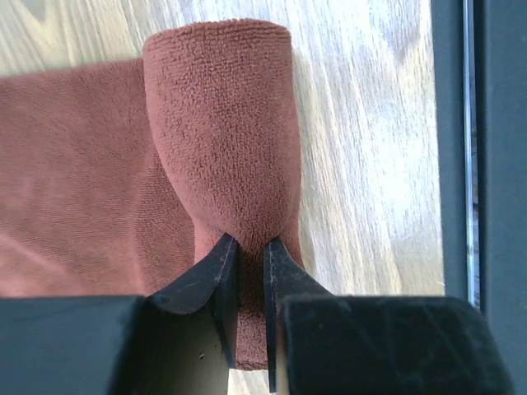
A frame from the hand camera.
Question: What's the approach-axis offset to the reddish-brown towel at pixel (136, 160) from the fingertips?
Answer: 47 mm.

Question: Test item: indicate whether the reddish-brown towel at pixel (136, 160) is located left or right of the gripper.
Answer: Left.

